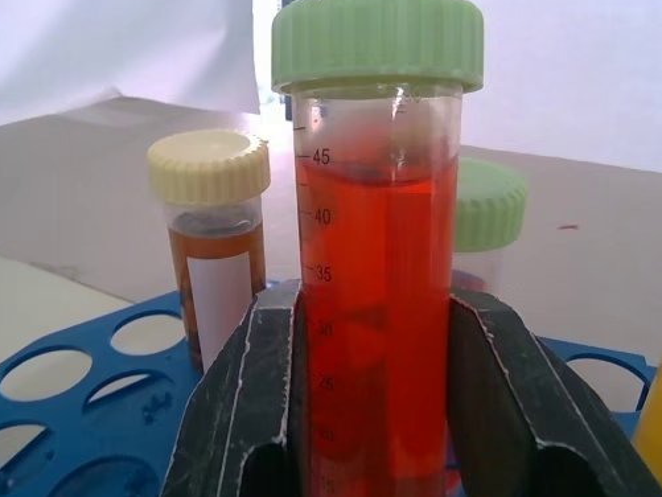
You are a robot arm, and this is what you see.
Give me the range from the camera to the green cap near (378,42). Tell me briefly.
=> Approximately 2.7 inches.
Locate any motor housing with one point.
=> No motor housing in view, so I can't say.
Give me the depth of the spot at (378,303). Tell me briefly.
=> About 3.1 inches from the camera.
